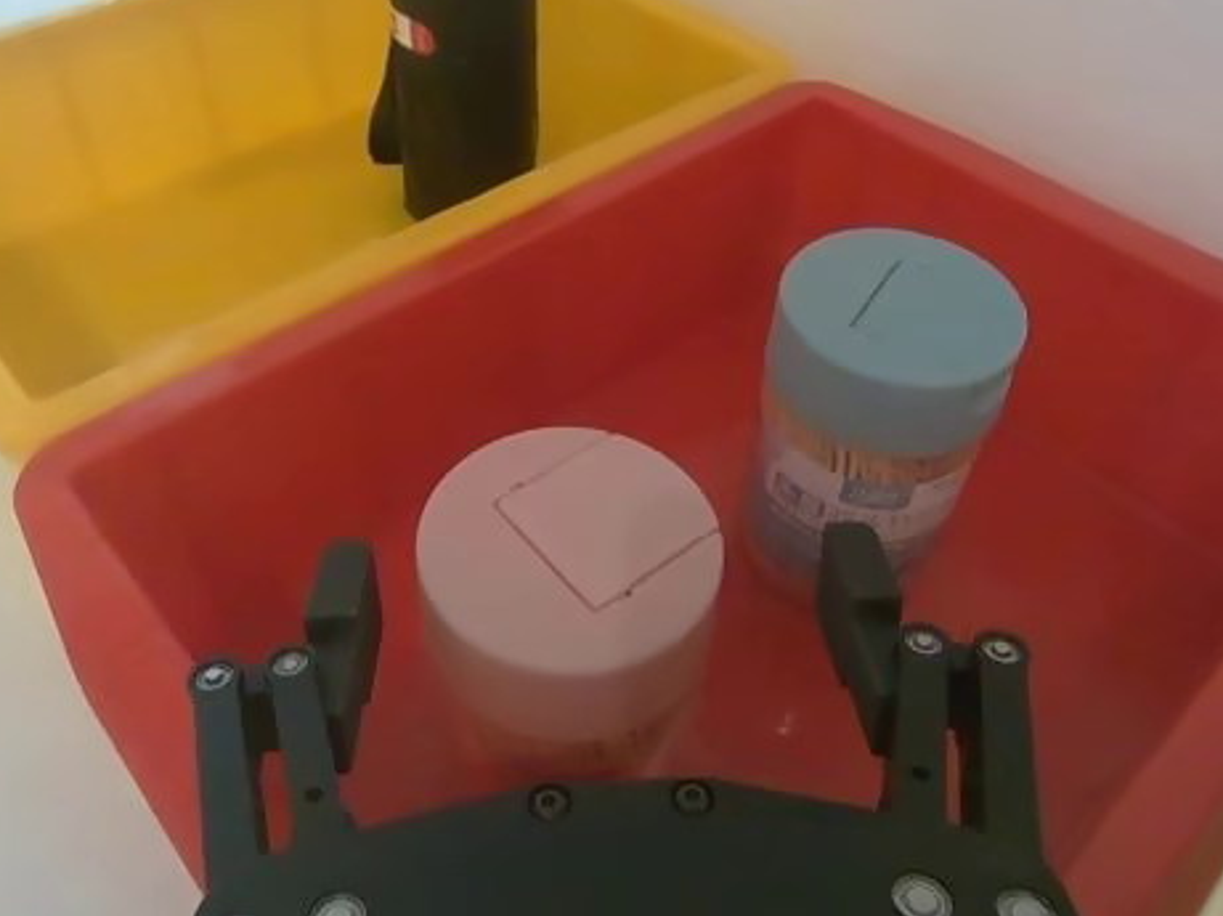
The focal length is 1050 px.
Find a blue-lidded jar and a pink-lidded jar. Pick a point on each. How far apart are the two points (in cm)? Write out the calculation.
Blue-lidded jar: pixel (890, 396), depth ≈ 19.5 cm
Pink-lidded jar: pixel (571, 580), depth ≈ 15.9 cm
Difference in the image plane ≈ 6.6 cm
Depth difference = 19.5 − 15.9 = 3.6 cm
Straight-line distance = √(difference in the image plane² + depth difference²) = √(6.6² + 3.6²) = 7.5 cm
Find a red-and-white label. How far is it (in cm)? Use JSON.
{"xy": [412, 35], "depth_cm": 30.3}
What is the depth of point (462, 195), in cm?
33.4
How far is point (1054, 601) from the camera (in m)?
0.251
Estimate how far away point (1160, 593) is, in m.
0.251
